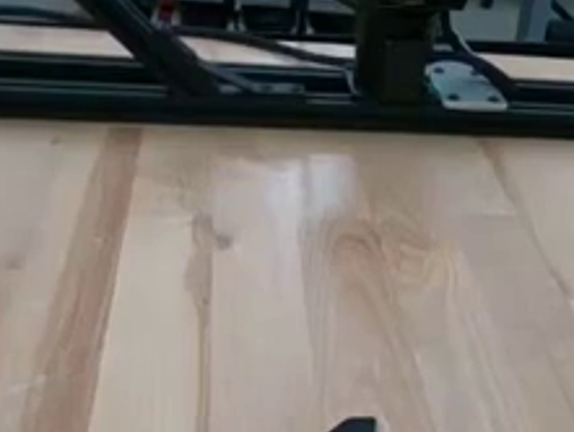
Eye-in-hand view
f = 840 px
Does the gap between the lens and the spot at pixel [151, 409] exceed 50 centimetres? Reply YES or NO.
NO
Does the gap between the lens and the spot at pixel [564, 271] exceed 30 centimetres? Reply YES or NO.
YES
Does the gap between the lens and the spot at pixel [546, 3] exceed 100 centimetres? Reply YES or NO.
YES
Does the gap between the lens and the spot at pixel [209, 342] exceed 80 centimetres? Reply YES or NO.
NO
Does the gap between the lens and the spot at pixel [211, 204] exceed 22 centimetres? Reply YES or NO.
YES
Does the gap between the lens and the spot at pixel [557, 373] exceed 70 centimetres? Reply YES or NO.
NO
